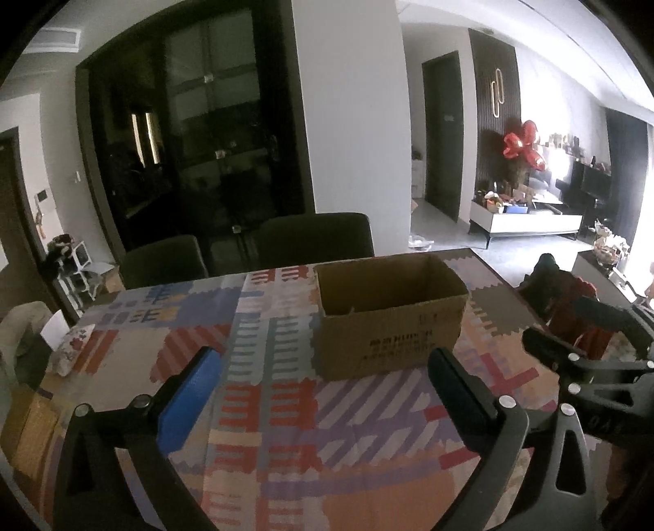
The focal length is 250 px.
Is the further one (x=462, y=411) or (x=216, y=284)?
(x=216, y=284)

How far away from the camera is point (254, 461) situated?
29.4cm

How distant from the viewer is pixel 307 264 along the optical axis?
2.636 ft

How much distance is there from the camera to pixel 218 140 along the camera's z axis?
48.54 inches

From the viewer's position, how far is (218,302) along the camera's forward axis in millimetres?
634

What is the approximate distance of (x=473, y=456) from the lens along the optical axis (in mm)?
253

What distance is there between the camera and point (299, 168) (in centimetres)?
132.0

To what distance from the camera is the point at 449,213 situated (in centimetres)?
288.1

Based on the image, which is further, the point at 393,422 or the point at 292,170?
the point at 292,170

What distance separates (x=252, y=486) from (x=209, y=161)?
1.563 m

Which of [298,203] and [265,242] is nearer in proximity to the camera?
[265,242]

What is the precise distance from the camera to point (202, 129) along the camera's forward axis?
46.38 inches

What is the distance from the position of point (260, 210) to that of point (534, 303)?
1494 millimetres

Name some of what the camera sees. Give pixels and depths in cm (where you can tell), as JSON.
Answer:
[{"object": "patterned table", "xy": [286, 429], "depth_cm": 34.1}, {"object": "small white patterned packet", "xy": [71, 347]}, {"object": "open brown cardboard box", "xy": [392, 327], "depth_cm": 34.6}]

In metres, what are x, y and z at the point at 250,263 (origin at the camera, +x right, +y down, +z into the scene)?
(-0.513, -0.102, 1.701)

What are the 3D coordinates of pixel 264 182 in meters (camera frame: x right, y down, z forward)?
(-0.360, -0.576, 1.411)

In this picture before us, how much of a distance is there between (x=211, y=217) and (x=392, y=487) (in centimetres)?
165.0

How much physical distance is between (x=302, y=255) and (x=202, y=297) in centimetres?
33.9
